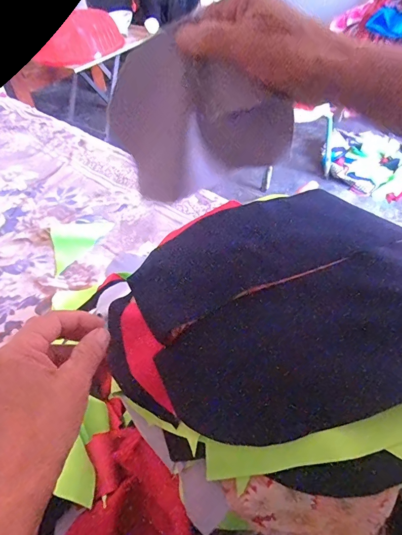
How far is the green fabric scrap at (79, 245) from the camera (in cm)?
88.4
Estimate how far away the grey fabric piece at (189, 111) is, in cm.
30.7
